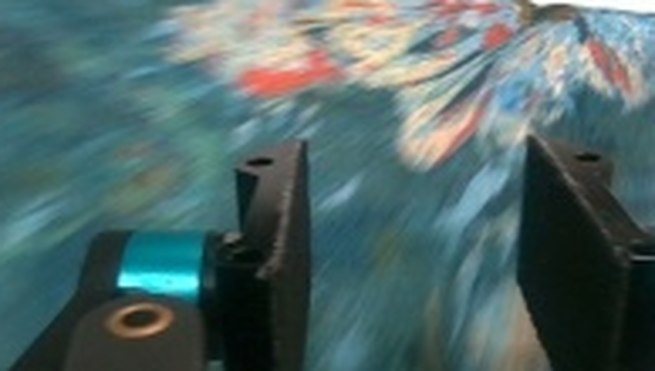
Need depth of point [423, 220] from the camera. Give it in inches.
Somewhere near 6.6 in.
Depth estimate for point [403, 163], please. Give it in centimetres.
Estimated at 17.6 cm.
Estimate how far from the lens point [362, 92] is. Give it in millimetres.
I'd say 189 mm.
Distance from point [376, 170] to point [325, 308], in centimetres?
The distance is about 3.8 cm.
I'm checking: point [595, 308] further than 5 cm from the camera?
Yes
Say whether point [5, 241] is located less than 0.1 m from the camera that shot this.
No
